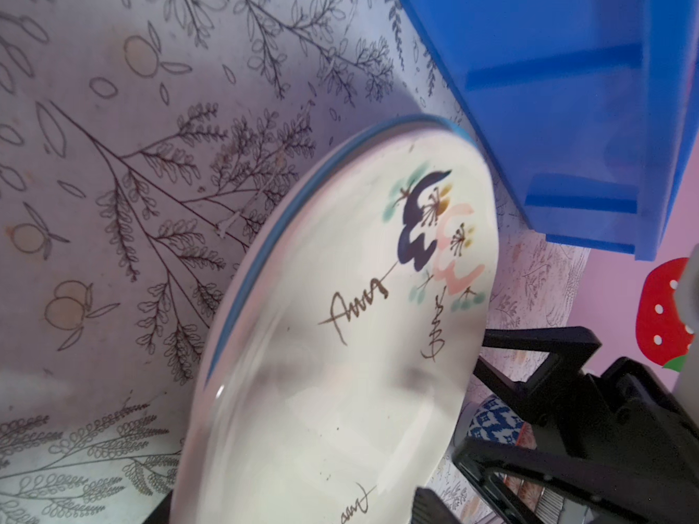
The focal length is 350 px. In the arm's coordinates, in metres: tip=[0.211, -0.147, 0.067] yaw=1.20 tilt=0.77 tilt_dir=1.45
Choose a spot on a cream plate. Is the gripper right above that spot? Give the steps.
Cream plate: pixel (341, 353)
Where the gripper would land: (193, 413)
Error right in the picture ≈ 0.043 m
Error up in the picture ≈ 0.021 m
Picture right, in the arm's axes = (cos(yaw), sin(yaw)) = (cos(1.20), sin(1.20)) = (0.362, 0.932)
Picture up, in the arm's axes = (-sin(yaw), cos(yaw)) = (-0.932, 0.362)
Move = error right × picture right + error up × picture up = 0.043 × (0.362, 0.932) + 0.021 × (-0.932, 0.362) = (-0.004, 0.048) m
New position = tip + move = (0.211, -0.147) + (-0.004, 0.048) = (0.207, -0.099) m
Length of the move = √((-0.004)² + 0.048²) = 0.048 m
Lined up (within 0.02 m)? 0.048 ≥ 0.02, so no
